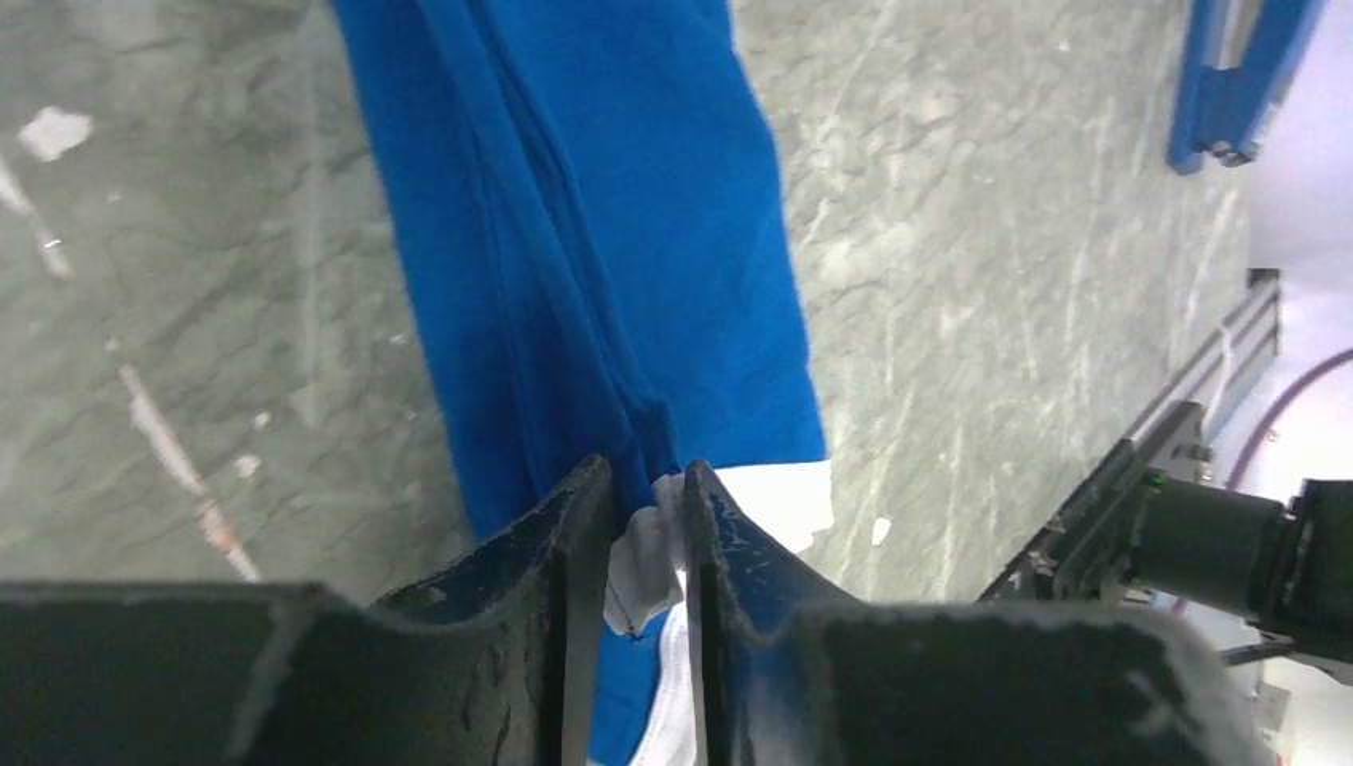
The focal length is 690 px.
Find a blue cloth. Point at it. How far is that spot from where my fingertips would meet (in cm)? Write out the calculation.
Where the fingertips would meet: at (646, 468), depth ≈ 14.9 cm
Blue cloth: at (575, 147), depth ≈ 15.2 cm
Forward = object depth - fingertip depth = 15.2 - 14.9 = 0.3 cm
Right of the fingertips ≈ -1.6 cm
Down from the fingertips ≈ -7.0 cm
Total distance = √(forward² + right² + down²) = √(0.3² + (-1.6)² + (-7.0)²) = 7.2 cm
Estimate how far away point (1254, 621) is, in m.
0.33
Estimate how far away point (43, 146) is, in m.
0.10
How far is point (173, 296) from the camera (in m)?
0.12
